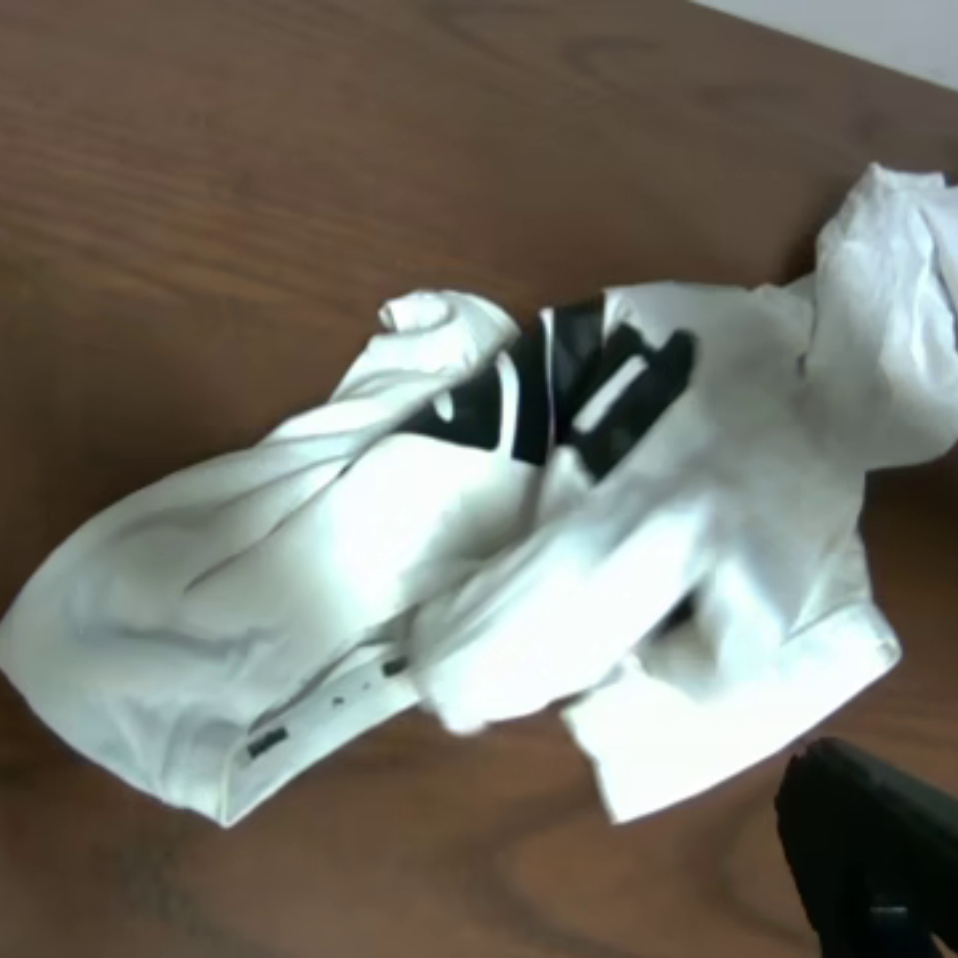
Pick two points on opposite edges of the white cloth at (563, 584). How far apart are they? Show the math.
True size ≈ 22.0 cm
Opposite edges: (486, 302), (627, 818)
Size in the image = √((627 - 486)² + (818 - 302)²) = 535 px
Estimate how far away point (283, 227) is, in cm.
39.4
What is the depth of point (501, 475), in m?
0.329
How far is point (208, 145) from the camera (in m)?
0.402
